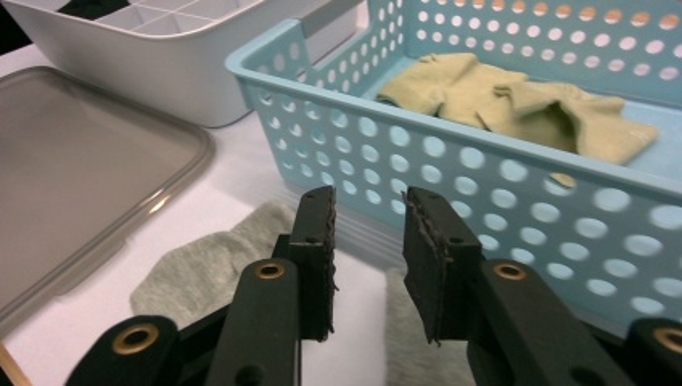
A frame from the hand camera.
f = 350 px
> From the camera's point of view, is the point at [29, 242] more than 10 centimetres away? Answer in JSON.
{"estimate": true}
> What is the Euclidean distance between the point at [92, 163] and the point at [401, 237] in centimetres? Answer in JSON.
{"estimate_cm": 23.9}
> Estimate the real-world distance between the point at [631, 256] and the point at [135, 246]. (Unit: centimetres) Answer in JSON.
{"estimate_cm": 23.8}
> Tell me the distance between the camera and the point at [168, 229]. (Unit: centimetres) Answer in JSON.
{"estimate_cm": 21.3}
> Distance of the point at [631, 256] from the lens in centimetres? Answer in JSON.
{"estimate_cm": 12.0}
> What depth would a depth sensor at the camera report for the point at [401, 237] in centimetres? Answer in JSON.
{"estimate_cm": 19.0}
